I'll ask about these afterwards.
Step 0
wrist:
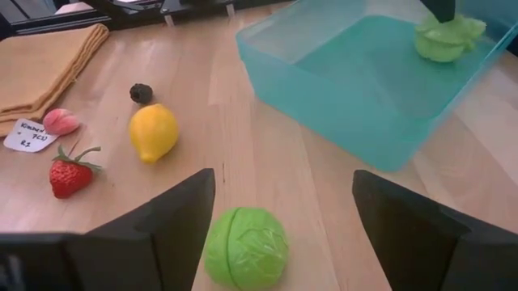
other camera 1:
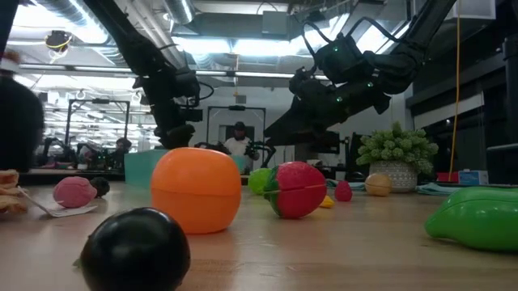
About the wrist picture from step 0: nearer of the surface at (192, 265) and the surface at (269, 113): the surface at (192, 265)
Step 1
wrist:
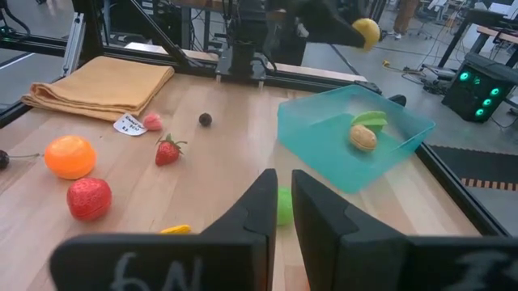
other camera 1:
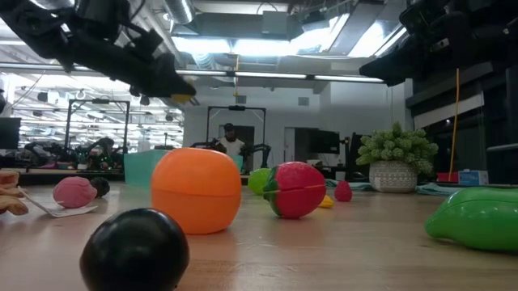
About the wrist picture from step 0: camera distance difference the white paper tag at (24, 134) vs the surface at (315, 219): 0.096 meters
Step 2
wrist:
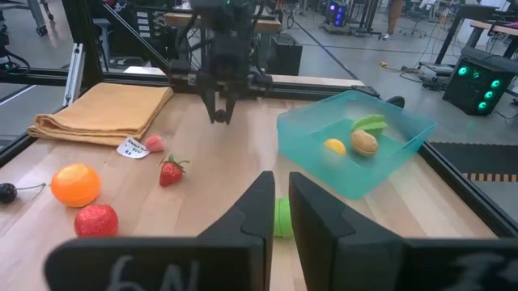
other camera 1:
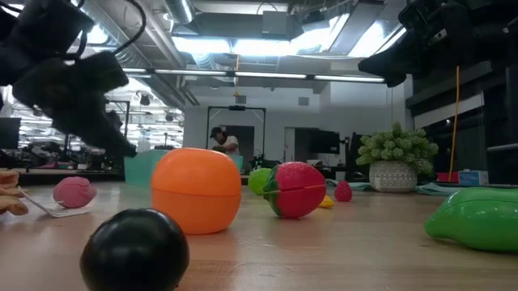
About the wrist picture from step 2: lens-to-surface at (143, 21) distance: 1.833 meters
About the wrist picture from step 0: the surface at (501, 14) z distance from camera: 0.284 meters
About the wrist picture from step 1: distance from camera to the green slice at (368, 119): 0.537 meters
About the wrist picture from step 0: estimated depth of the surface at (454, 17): 0.269 meters
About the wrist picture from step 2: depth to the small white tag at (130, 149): 0.448 meters
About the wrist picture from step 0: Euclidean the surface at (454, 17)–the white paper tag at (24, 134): 0.480 meters
